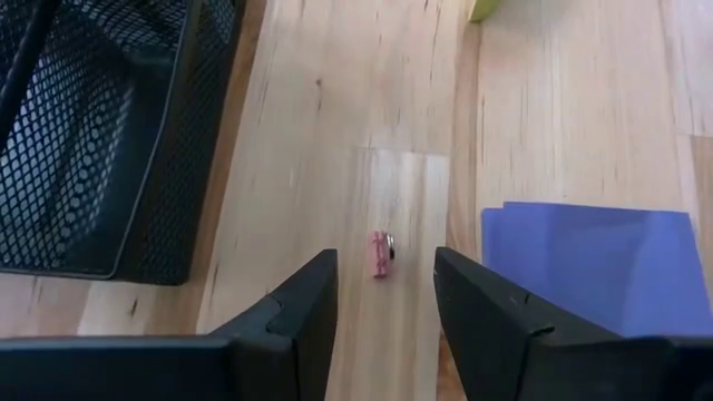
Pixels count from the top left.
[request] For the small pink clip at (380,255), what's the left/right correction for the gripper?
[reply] left 0.002 m
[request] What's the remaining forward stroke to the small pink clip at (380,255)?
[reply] 0.023 m
